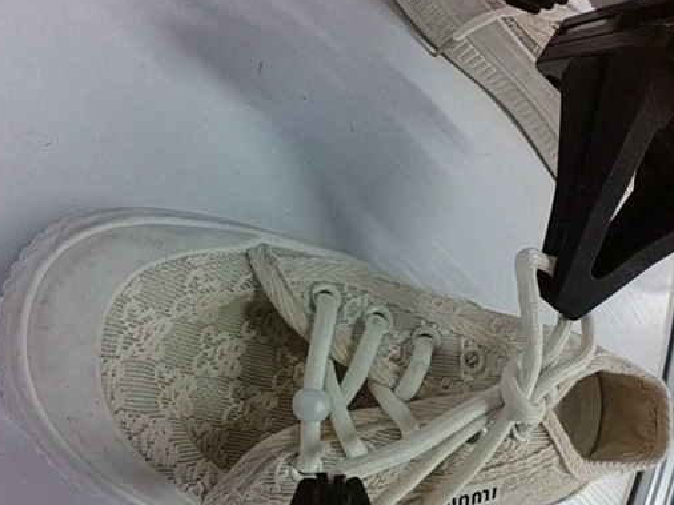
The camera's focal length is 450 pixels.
Estimate depth: pixel (581, 215).
(a) 2.2 cm
(b) 11.7 cm
(c) 6.7 cm
(d) 3.8 cm
Answer: (b)
Which of these two is further from the camera: pixel (307, 201), pixel (227, 409)?
(a) pixel (307, 201)
(b) pixel (227, 409)
Answer: (a)
Depth comparison between pixel (296, 345) and pixel (119, 97): which is farther?
(a) pixel (119, 97)
(b) pixel (296, 345)
Answer: (a)
Estimate the distance between the camera and pixel (109, 149).
(a) 7.6 cm
(b) 15.0 cm
(c) 3.9 cm
Answer: (b)
Is pixel (140, 5) less than 9 cm away from where the picture was taken?
(a) No
(b) Yes
Answer: (a)
Judging from the image, how far is pixel (119, 97) from pixel (296, 345)?
(a) 8.1 cm
(b) 11.6 cm
Answer: (b)
